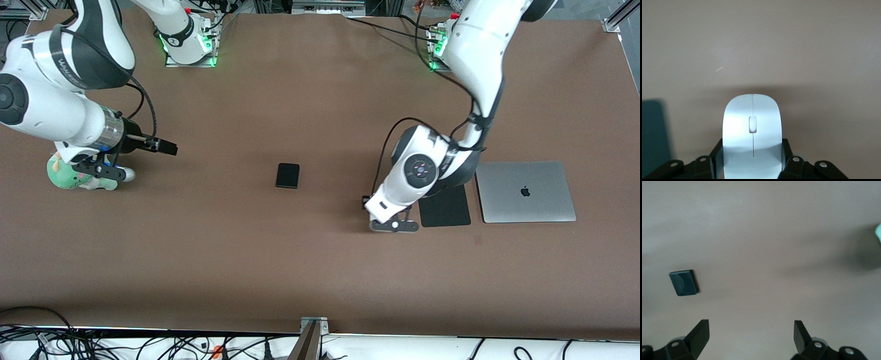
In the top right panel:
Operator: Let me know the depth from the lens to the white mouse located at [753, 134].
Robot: The camera is 5.4 inches from the white mouse located at [753, 134].
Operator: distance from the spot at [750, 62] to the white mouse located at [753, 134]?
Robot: I'd say 4.6 inches.
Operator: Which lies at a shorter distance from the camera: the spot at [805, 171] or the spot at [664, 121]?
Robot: I'd say the spot at [805, 171].
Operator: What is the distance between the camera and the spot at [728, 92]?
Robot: Approximately 8.7 inches.
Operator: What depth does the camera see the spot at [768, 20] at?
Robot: Depth: 8.4 inches.
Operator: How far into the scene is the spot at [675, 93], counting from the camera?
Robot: I'd say 8.5 inches.
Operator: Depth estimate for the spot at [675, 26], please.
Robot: It's roughly 8.0 inches from the lens.
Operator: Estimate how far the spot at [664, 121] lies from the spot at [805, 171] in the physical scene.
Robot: Around 8.5 inches.
